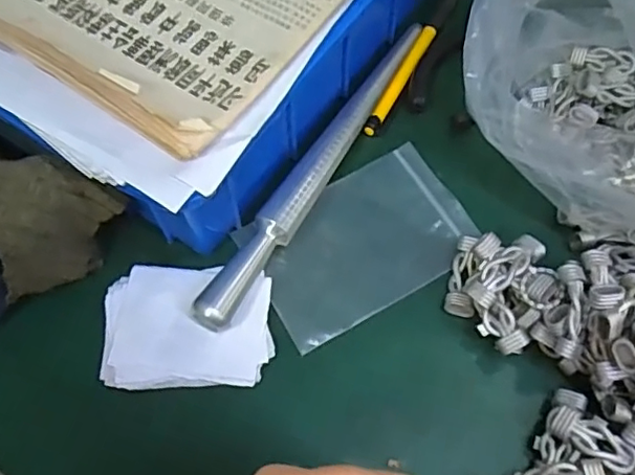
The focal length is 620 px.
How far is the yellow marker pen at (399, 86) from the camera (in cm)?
39.2
